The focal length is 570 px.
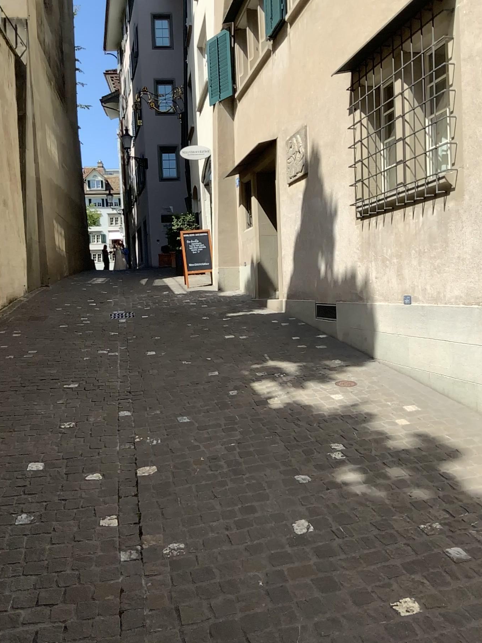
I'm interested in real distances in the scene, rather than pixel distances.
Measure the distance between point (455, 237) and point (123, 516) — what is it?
3.00 metres

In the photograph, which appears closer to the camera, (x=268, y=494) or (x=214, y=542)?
(x=214, y=542)

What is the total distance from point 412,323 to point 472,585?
2.84m

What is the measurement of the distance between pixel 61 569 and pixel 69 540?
0.73 ft

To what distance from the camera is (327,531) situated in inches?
105

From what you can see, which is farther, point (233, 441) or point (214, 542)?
point (233, 441)

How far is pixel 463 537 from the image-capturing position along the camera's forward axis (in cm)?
256

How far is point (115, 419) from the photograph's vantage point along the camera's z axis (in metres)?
4.17

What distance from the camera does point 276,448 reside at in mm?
3599

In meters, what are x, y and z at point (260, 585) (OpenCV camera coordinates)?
(0.08, 1.06, 2.31)

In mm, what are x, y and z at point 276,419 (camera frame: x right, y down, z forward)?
(253, 700, 4088)

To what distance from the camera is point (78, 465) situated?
344cm

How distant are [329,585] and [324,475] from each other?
3.13 ft

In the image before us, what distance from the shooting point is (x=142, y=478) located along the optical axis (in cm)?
327

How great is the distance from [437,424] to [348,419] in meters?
0.59

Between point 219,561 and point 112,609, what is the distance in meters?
0.49

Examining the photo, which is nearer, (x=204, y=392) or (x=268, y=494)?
(x=268, y=494)

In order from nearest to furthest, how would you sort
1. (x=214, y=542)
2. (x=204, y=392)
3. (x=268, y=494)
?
(x=214, y=542)
(x=268, y=494)
(x=204, y=392)

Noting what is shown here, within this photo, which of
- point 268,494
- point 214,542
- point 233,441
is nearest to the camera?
point 214,542

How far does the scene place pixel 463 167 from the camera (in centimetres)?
403

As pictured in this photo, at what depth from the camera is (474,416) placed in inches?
153

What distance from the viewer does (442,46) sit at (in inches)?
174

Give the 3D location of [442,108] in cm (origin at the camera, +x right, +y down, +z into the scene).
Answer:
(157, -166, 443)
